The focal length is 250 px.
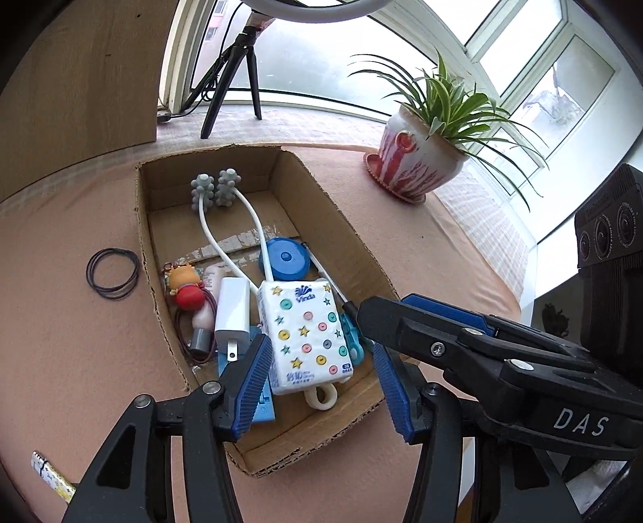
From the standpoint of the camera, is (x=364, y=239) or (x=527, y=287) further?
(x=527, y=287)

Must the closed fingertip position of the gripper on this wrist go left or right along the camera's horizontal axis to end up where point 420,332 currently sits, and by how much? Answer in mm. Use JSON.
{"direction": "right", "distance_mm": 35}

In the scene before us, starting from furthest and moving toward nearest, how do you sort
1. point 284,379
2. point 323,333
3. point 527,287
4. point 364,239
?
point 527,287
point 364,239
point 323,333
point 284,379

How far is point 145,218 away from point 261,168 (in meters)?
0.142

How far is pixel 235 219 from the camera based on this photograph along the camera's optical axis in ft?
0.810

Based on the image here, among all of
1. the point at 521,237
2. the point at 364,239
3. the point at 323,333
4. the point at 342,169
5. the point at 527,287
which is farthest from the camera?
the point at 521,237

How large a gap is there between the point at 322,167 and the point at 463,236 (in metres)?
0.339

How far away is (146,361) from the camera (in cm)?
14.9

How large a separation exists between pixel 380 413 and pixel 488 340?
0.592 ft

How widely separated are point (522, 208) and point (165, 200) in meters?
1.765

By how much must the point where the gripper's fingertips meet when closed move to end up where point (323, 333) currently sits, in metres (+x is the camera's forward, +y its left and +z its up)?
(0.035, -0.001, -0.005)

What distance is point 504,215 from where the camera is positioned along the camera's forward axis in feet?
2.918

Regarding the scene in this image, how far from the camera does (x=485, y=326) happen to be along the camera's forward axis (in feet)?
0.366

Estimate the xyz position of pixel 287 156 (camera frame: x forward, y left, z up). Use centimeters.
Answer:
(25.5, 4.0, 13.3)

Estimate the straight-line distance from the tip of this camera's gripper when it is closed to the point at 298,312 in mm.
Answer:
39

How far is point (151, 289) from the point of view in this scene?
0.122 metres

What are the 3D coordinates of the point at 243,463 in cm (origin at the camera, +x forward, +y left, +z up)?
(10.3, 4.5, -10.5)

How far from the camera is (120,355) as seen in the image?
0.139 m

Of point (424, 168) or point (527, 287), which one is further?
point (527, 287)

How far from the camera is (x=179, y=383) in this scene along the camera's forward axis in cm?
15.2

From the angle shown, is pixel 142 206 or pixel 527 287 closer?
pixel 142 206

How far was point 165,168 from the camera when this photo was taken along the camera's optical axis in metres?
0.184

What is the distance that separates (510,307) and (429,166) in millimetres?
356

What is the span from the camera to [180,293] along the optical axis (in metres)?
0.160

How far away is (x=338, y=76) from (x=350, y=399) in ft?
2.342

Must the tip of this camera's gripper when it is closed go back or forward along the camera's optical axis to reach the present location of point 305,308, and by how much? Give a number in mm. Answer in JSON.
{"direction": "forward", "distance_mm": 37}

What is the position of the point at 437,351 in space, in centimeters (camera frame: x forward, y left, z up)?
(7.7, -4.0, -2.7)
